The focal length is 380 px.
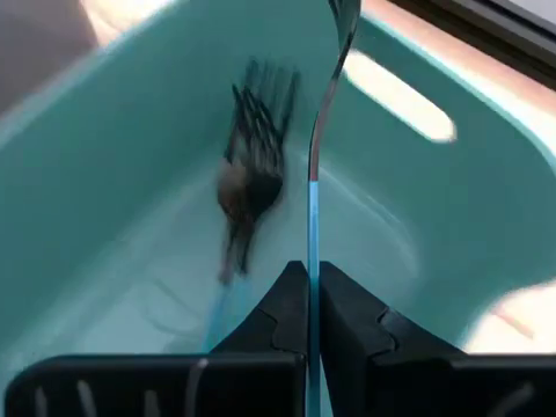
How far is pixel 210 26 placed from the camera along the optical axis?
0.143 metres

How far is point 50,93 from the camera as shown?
0.376 ft

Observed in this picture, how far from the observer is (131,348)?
161mm

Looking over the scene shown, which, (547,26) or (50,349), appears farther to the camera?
(547,26)

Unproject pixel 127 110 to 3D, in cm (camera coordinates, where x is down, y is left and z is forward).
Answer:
(-3.6, 5.5, 13.7)

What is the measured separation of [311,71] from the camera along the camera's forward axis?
163 millimetres

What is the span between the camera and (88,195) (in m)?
0.145

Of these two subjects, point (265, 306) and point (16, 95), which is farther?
point (16, 95)

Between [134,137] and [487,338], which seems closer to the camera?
[134,137]

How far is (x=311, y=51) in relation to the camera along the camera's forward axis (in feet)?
0.512

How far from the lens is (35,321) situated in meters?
0.157

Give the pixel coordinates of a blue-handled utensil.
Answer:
(314, 197)

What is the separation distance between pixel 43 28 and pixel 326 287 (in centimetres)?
22.6

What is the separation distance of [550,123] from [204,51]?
0.191 metres

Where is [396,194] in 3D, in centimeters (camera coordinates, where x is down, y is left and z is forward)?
(-0.7, -5.6, 17.6)

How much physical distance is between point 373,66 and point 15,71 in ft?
0.655

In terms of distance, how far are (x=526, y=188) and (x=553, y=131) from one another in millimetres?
114

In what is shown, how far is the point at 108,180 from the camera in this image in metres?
0.149

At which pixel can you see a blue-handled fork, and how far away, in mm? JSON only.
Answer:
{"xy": [246, 163], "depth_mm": 187}
